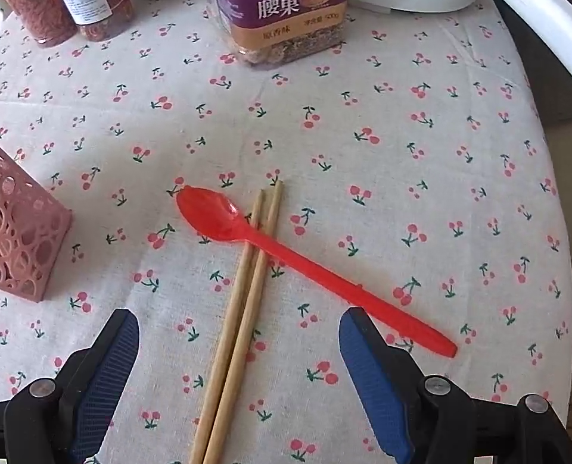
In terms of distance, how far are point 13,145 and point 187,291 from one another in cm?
20.4

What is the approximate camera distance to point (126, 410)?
0.177 metres

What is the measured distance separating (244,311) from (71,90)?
0.772 feet

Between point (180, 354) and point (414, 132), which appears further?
point (414, 132)

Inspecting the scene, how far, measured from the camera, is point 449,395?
0.244ft

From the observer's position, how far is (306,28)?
0.236 m

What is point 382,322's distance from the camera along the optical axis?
195 millimetres

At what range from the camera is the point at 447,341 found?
190 mm

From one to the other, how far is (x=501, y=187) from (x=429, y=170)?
5.8cm

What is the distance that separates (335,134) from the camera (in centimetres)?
23.9

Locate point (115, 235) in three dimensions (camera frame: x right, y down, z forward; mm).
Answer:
(-107, 3, 215)

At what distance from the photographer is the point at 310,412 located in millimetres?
180

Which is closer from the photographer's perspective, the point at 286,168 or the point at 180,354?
the point at 180,354

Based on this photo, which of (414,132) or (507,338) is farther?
(414,132)

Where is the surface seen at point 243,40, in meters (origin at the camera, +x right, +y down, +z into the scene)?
(-0.026, -0.133, 0.230)

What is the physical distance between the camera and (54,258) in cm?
20.6

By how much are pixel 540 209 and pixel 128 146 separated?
300 mm

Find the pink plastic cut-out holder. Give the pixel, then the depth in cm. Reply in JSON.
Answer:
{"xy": [0, 229], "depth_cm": 15.3}
